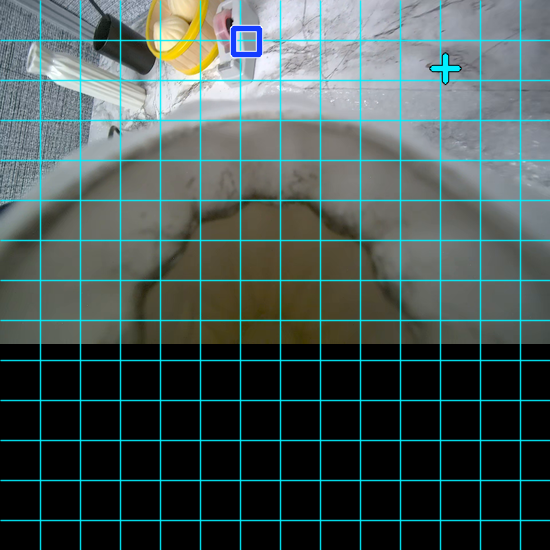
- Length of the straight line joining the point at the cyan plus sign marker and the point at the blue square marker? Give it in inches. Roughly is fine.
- Around 10 inches
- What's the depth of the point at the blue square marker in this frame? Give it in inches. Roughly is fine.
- Around 12 inches
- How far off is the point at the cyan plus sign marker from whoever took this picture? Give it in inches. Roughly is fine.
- Around 8 inches
